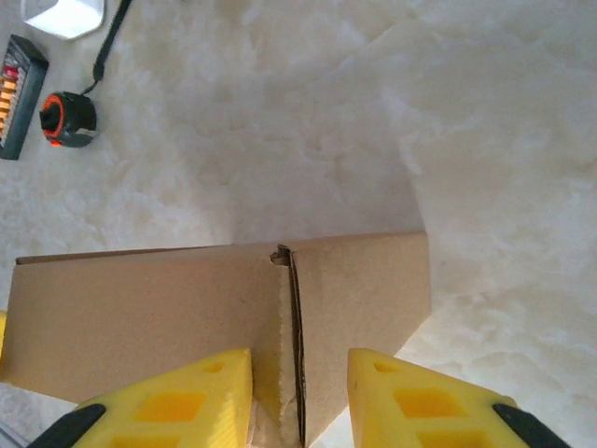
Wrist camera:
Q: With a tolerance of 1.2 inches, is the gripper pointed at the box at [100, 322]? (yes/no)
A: no
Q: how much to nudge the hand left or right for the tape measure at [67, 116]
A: The off-center distance of the tape measure at [67, 116] from the gripper centerline is 9.0 inches to the left.
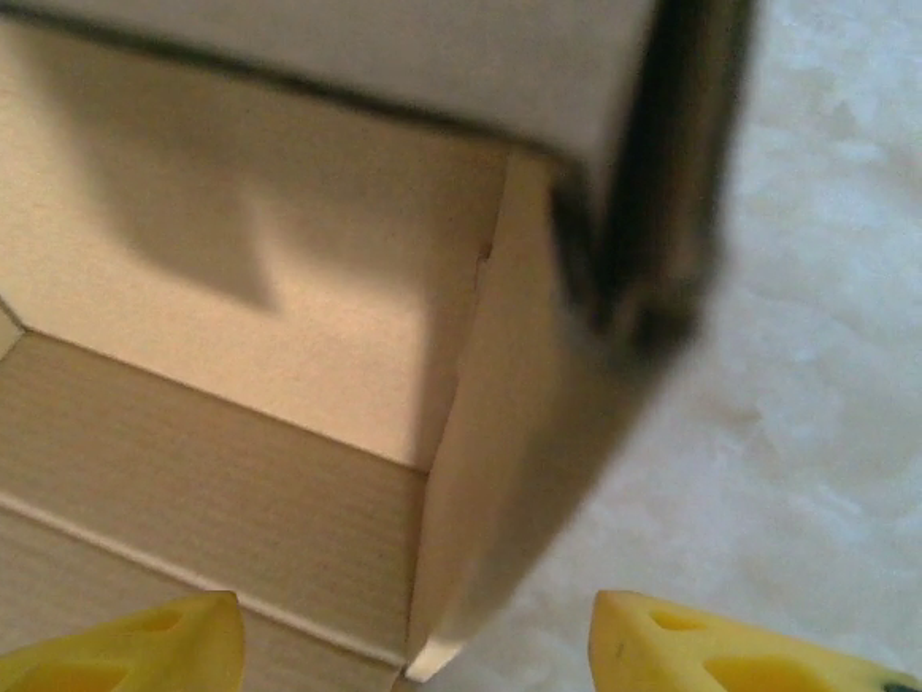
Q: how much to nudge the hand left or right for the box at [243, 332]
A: The off-center distance of the box from the gripper centerline is 1.5 inches to the left.
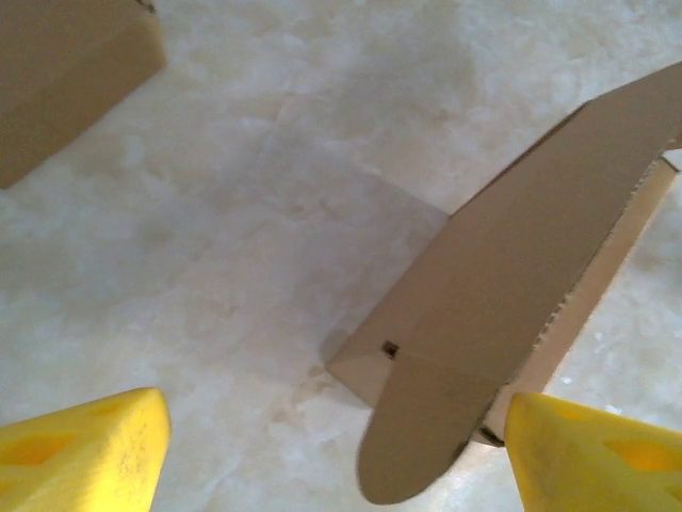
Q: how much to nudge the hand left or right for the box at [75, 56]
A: The off-center distance of the box at [75, 56] from the gripper centerline is 6.4 inches to the left.
